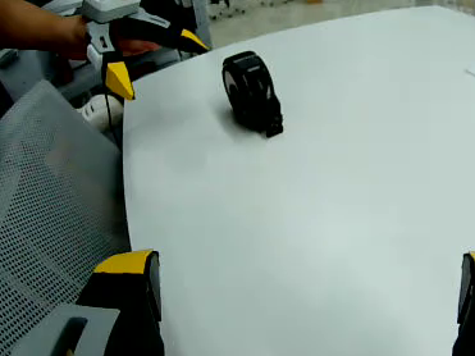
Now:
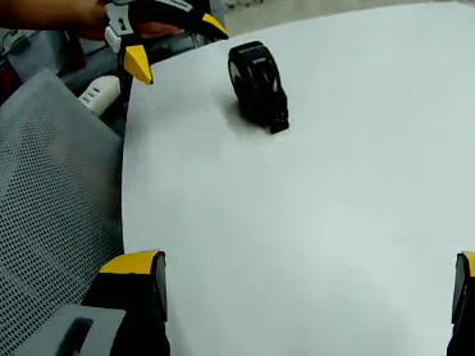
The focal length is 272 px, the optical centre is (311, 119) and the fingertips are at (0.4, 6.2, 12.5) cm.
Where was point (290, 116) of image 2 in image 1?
[283, 121]
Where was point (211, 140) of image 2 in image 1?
[207, 146]
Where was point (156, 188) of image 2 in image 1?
[154, 195]
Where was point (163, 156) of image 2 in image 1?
[160, 164]
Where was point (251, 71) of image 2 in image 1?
[246, 79]
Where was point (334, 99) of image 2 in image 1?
[325, 103]
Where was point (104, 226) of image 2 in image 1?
[108, 237]
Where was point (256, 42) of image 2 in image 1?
[249, 52]
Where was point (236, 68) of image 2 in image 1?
[231, 77]
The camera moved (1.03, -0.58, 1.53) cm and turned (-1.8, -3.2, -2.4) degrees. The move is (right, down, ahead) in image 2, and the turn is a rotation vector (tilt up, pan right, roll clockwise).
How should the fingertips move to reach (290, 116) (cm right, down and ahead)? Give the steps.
Same point in image 1: (283, 121)
Lens distortion: small
Without the rotation = (283, 121) rotated by (1.8, 3.2, 2.4) degrees = (298, 112)
Parallax in x = 298 - 290 = 8 px, too small to triangulate
Depth by eye ≈ 32.1 cm
Right of the camera = (x - centre x) * depth / focal length = (290 - 311) * 32.1 / 272 = -2.5 cm
Down from the camera = (y - centre y) * depth / focal length = (116 - 119) * 32.1 / 272 = -0.4 cm
From the fingertips = (right, down, depth) - fingertips = (-2.5, -0.4, 32.1) - (0.4, 6.2, 12.5) = (-2.9, -6.6, 19.6) cm
Between the fingers? no
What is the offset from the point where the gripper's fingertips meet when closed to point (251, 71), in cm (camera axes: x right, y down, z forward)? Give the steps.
Same point in image 1: (246, 79)
Lens distortion: small
Without the rotation = (246, 79) rotated by (1.8, 3.2, 2.4) degrees = (263, 68)
Parallax in x = 263 - 251 = 12 px
Pixels from centre = 263 - 311 = -48 px
Depth = (focal length * move right - pixels from centre * move ahead) / parallax = (272 * 1.03 - (-48) * 1.53) / 12 = (280.16 - (-73.44)) / 12 = 353.6 / 12 = 29.5 cm
Right of the camera ≈ -6.7 cm
Down from the camera ≈ -5.4 cm
From the fingertips = (right, down, depth) - fingertips = (-6.7, -5.4, 29.5) - (0.4, 6.2, 12.5) = (-7.1, -11.6, 17.0) cm
Between the fingers? no
